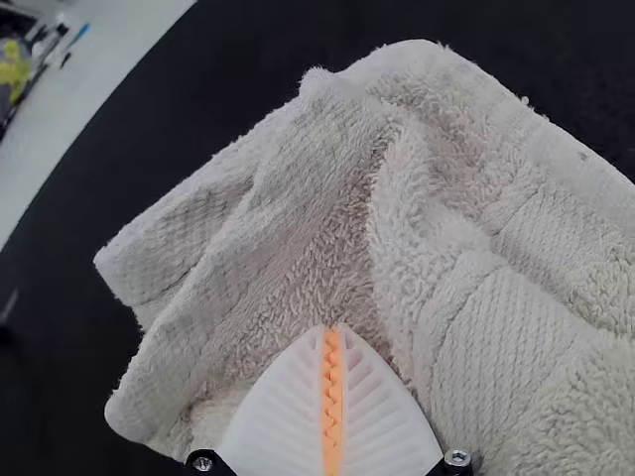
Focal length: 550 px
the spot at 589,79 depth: 137 mm
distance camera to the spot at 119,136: 325 mm
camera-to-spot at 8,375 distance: 275 mm
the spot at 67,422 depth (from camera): 209 mm
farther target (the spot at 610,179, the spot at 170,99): The spot at 170,99
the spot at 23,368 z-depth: 264 mm
